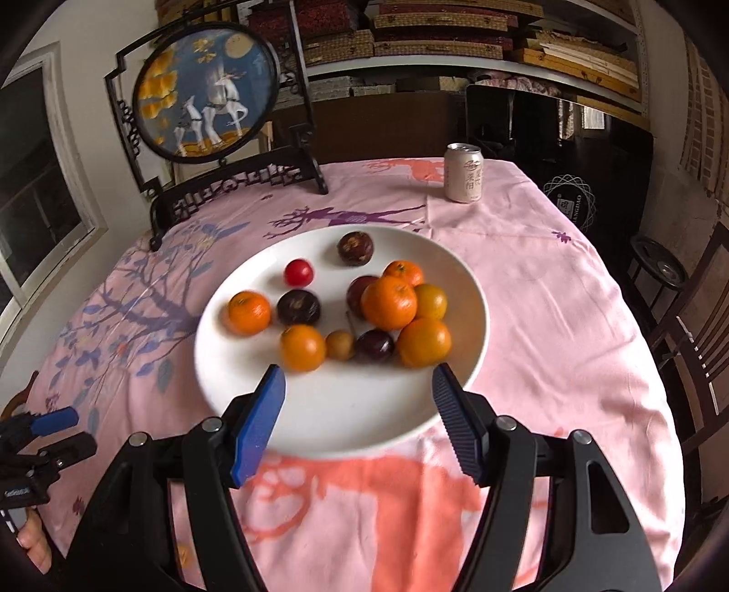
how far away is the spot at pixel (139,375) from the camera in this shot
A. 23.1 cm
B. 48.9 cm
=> A
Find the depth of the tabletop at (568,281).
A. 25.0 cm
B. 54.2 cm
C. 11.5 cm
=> A
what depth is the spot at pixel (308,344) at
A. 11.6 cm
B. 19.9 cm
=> B
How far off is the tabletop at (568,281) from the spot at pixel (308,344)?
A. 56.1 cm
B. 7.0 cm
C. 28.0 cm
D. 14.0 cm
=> C
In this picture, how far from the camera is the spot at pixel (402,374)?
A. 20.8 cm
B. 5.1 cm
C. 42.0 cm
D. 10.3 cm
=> A
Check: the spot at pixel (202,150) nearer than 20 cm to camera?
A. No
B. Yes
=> A
